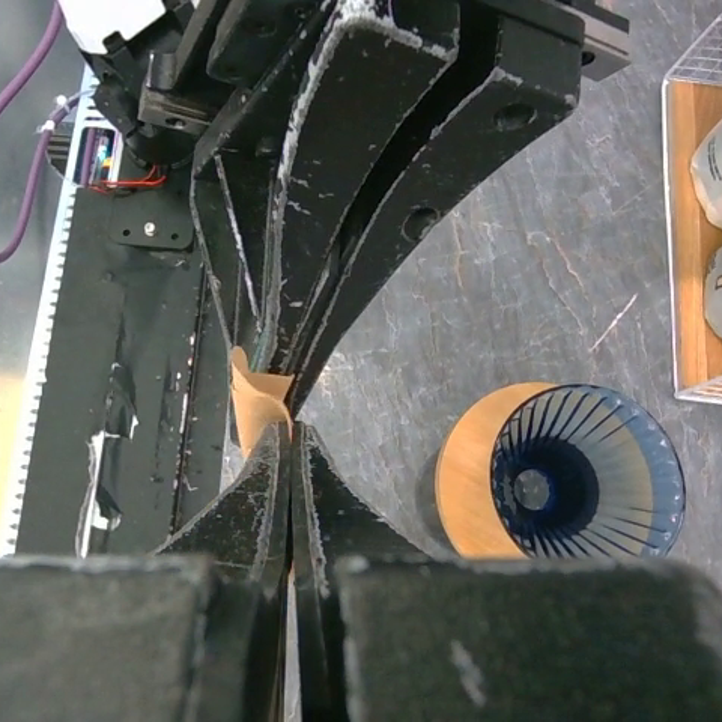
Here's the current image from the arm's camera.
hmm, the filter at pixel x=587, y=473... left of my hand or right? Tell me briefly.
right
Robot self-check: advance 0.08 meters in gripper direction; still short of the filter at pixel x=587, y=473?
yes
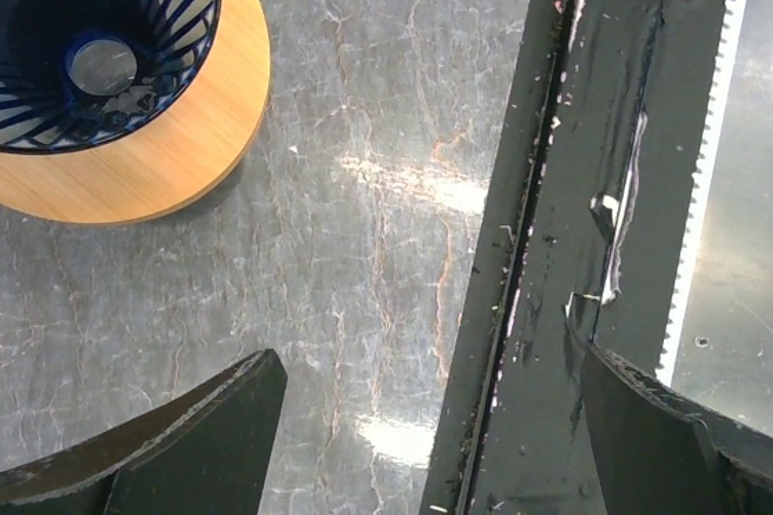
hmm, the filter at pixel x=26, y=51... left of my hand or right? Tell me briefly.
left
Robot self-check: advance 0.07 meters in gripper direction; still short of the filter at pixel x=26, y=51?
yes
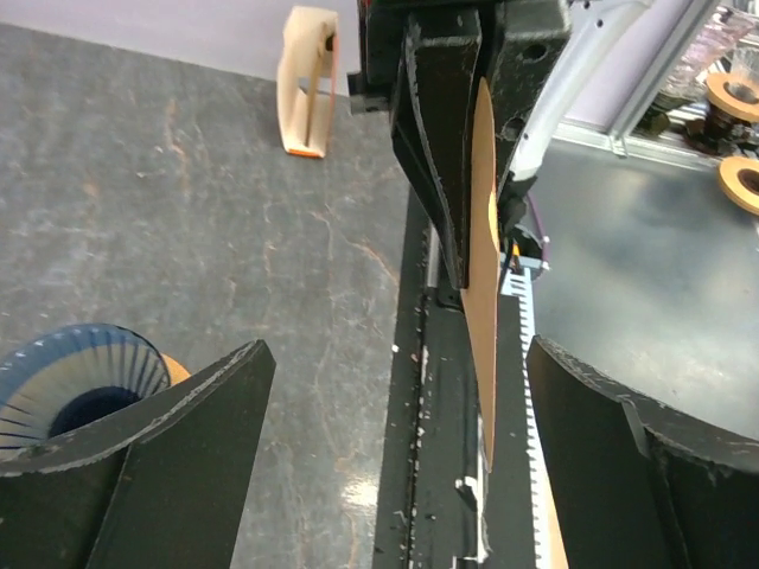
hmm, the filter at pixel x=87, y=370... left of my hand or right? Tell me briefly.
left
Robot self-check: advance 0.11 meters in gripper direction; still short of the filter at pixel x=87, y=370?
no
